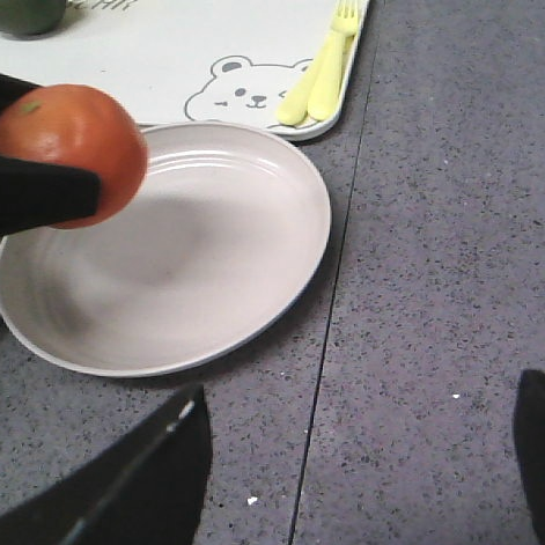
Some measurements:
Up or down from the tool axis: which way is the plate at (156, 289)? down
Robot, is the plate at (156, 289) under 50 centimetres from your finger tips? yes
